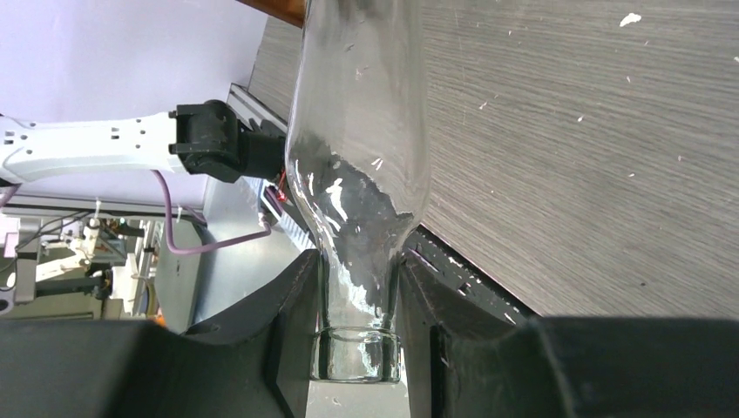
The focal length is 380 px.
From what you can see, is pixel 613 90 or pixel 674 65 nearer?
pixel 674 65

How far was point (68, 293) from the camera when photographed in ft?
3.982

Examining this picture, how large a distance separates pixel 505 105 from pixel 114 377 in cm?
30.6

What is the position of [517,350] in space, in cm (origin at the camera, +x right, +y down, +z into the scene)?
(1.7, 1.5, 4.1)

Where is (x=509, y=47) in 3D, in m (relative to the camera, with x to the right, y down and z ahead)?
(0.112, -0.130, 0.292)

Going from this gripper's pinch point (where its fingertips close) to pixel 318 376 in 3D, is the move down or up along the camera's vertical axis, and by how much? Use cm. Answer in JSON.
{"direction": "down", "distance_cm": 3.4}

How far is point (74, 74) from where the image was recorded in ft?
2.044

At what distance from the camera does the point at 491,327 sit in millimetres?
74

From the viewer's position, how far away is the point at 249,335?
6.5 cm

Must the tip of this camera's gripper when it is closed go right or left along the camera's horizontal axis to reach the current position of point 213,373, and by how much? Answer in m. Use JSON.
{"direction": "left", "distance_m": 0.017}

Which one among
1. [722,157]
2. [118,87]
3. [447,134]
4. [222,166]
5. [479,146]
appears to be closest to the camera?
[722,157]

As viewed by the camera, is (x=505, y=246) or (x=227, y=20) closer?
(x=505, y=246)

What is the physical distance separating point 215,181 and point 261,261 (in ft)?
0.938

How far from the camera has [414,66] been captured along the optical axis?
145 millimetres

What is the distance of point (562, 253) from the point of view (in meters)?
0.250

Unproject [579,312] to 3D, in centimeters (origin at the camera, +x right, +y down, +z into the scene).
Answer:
(13.8, 6.3, 24.1)

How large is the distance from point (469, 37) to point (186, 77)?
1.960ft

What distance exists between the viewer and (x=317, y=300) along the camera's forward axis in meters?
0.128

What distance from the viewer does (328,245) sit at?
0.429 feet

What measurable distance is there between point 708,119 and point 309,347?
0.234 meters

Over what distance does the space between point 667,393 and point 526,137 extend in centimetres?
27.3

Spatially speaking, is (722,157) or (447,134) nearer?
(722,157)

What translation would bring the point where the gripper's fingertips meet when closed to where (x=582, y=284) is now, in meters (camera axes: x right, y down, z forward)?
(0.142, 0.027, 0.090)

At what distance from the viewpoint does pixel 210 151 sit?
17.41 inches

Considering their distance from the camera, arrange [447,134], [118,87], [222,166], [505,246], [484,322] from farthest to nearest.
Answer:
[118,87]
[222,166]
[447,134]
[505,246]
[484,322]

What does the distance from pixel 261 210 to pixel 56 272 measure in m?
0.997

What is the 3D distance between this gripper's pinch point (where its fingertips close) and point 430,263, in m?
0.199
